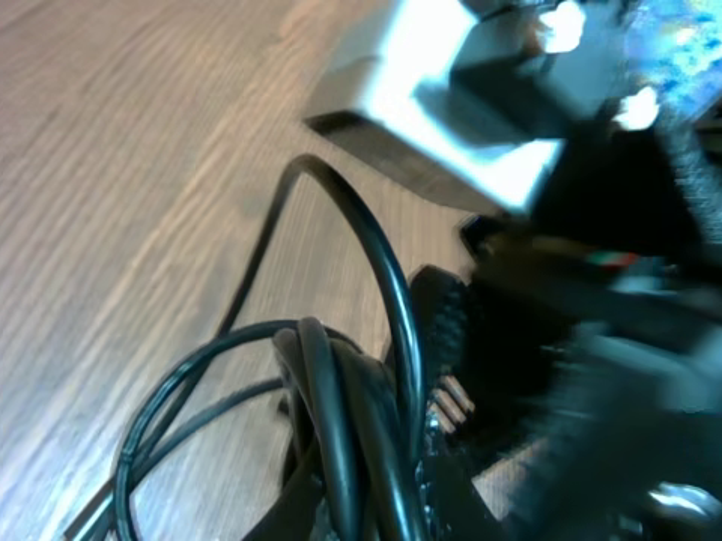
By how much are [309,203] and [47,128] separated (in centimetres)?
21.6

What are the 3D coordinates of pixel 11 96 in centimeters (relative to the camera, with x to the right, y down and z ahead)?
(-28.5, -14.2, 41.3)

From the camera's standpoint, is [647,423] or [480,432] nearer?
[647,423]

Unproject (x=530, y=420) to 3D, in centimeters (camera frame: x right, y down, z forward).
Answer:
(5.1, 4.5, 14.3)

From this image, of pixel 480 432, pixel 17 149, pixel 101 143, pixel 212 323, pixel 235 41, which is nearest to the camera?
pixel 480 432

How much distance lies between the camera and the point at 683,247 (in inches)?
3.69

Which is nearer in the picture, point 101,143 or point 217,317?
point 217,317

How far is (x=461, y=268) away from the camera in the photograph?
45.4 centimetres

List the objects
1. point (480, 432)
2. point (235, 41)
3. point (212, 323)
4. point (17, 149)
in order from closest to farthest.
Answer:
point (480, 432)
point (212, 323)
point (17, 149)
point (235, 41)

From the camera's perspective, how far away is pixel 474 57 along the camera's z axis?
0.236ft

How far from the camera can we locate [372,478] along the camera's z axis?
69 millimetres

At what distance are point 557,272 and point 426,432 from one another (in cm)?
5.0

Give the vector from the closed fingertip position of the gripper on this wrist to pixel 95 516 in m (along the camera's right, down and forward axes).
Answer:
(-0.145, 0.096, 0.169)

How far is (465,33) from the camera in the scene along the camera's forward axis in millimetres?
74

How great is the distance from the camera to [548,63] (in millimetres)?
71

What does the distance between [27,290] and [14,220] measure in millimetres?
60

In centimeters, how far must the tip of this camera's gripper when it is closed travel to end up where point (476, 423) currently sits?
6.4

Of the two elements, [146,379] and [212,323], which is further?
[212,323]

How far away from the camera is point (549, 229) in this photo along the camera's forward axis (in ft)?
0.405

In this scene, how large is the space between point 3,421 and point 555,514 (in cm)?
30.7

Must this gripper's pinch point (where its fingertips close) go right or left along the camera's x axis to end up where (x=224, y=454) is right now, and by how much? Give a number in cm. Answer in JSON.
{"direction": "left", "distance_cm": 8.7}

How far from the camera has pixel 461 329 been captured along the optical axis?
136 millimetres

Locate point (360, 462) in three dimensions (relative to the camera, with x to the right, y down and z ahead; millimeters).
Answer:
(0, 28, 72)

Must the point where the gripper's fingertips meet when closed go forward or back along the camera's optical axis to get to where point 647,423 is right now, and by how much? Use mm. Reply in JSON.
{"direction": "back", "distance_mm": 24}

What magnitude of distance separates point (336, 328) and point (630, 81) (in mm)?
310

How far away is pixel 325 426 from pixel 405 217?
0.405 metres

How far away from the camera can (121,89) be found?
0.457 meters
